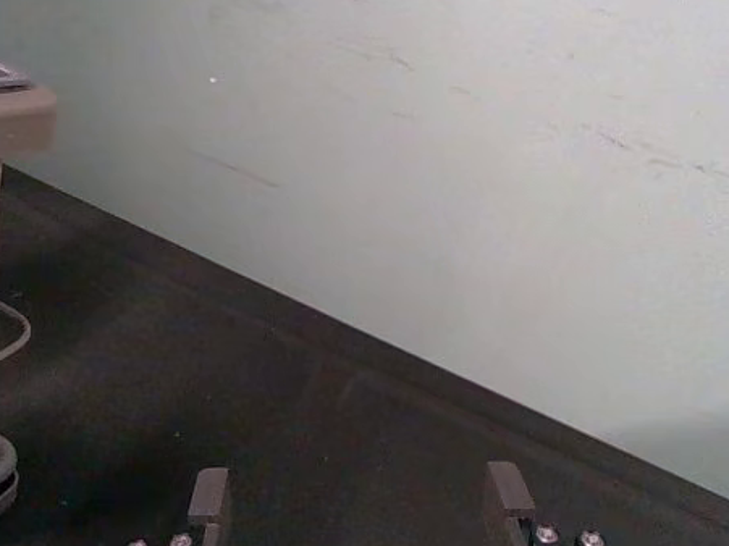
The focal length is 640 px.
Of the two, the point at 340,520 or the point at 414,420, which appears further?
the point at 414,420

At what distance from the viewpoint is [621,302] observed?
27.11 inches

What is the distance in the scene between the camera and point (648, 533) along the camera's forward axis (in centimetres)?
36.3

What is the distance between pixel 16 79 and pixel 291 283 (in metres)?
0.614

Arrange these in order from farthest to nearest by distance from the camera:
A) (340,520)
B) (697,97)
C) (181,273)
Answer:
(697,97) → (181,273) → (340,520)

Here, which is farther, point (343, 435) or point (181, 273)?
point (181, 273)

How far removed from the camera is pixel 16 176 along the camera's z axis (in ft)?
1.391

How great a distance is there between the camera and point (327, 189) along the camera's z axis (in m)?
0.712

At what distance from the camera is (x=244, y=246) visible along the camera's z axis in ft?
2.506

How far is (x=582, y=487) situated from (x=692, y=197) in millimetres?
374

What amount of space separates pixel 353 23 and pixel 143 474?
1.663 ft

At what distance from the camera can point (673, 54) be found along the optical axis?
586mm

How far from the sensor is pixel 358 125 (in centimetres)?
67.7

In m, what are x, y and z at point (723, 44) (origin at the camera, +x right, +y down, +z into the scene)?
(0.314, -0.202, 0.575)

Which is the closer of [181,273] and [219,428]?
[219,428]

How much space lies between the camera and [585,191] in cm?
65.1

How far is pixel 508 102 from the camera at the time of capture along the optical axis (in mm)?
634

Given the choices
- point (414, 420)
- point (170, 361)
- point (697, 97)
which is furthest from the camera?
point (697, 97)

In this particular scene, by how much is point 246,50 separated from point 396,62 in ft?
0.541

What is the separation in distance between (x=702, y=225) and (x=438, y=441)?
0.421 metres

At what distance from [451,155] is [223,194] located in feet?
0.885

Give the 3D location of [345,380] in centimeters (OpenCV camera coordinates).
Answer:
(-1.2, 6.3, 37.9)

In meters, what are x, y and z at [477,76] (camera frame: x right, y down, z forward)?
(0.111, -0.194, 0.632)
